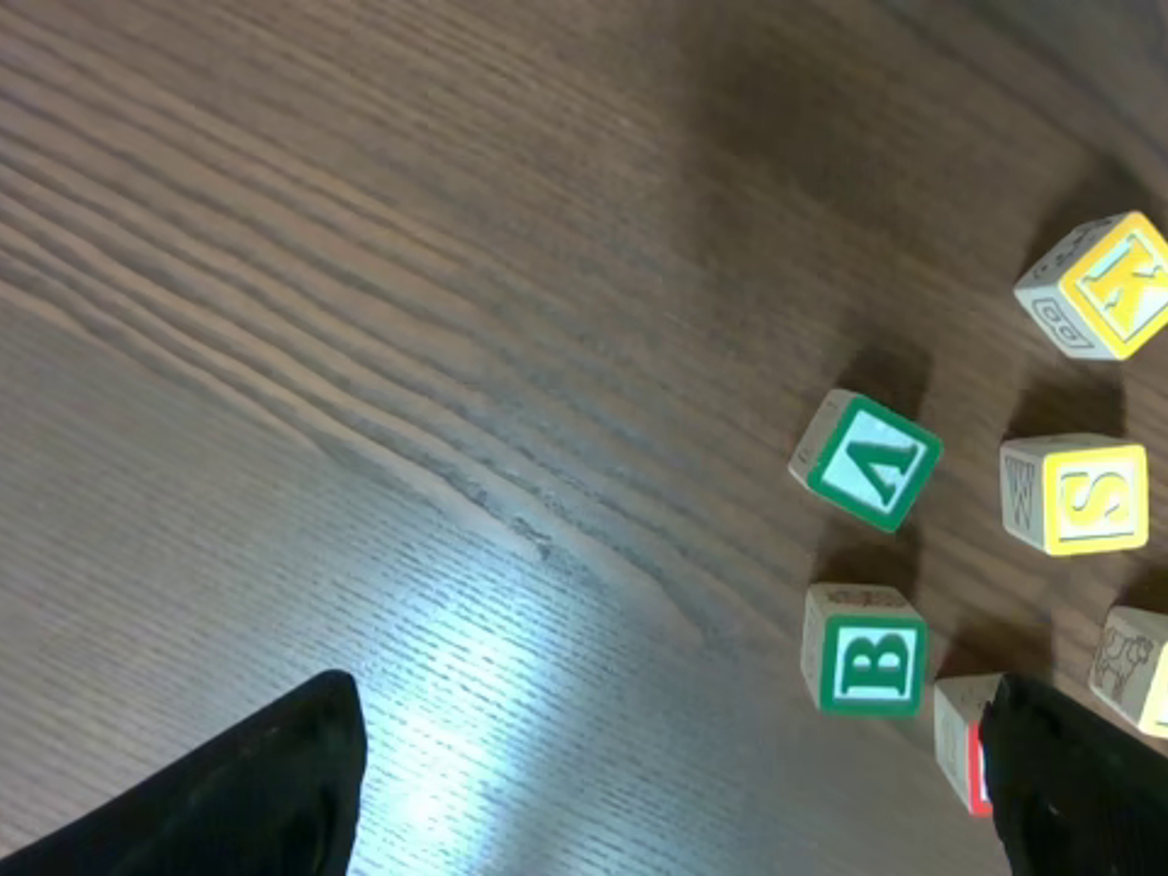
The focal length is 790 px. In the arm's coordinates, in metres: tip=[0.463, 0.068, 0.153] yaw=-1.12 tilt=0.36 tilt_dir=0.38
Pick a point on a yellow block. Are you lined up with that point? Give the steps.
Yellow block: at (1130, 283)
Going straight down, the gripper lands at: (650, 497)
Error right in the image ≈ 0.132 m
Error up in the image ≈ 0.066 m
Image right, in the arm's axes = (cos(yaw), sin(yaw)) = (cos(-1.12), sin(-1.12)) = (0.436, -0.900)
Image up, in the arm's axes = (-sin(yaw), cos(yaw)) = (0.900, 0.436)
Move = error right · image right + error up · image up = 0.132 · (0.436, -0.900) + 0.066 · (0.900, 0.436) = (0.117, -0.090) m
Target = tip + move = (0.463, 0.068) + (0.117, -0.090) = (0.580, -0.022) m
Length of the move = √(0.117² + (-0.090)²) = 0.148 m
Lined up (within 0.02 m)? 0.148 ≥ 0.02, so no
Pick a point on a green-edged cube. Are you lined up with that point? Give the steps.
Green-edged cube: at (865, 458)
Going straight down, the gripper lands at: (650, 497)
Error right in the image ≈ 0.060 m
Error up in the image ≈ 0.016 m
Image right, in the arm's axes = (cos(yaw), sin(yaw)) = (cos(-1.12), sin(-1.12)) = (0.436, -0.900)
Image up, in the arm's axes = (-sin(yaw), cos(yaw)) = (0.900, 0.436)
Move = error right · image right + error up · image up = 0.060 · (0.436, -0.900) + 0.016 · (0.900, 0.436) = (0.041, -0.047) m
Target = tip + move = (0.463, 0.068) + (0.041, -0.047) = (0.504, 0.021) m
Length of the move = √(0.041² + (-0.047)²) = 0.062 m
Lined up (within 0.02 m)? 0.062 ≥ 0.02, so no
